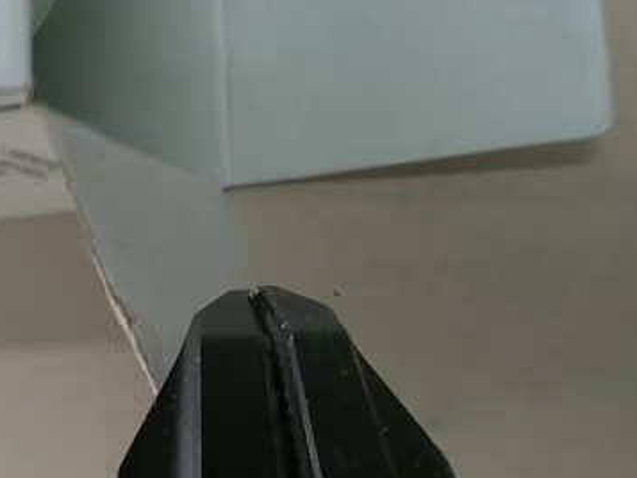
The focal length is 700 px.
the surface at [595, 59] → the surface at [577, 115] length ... 12 mm
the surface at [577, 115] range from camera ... 155 mm
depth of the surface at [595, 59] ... 155 mm
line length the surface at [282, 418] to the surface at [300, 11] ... 126 mm
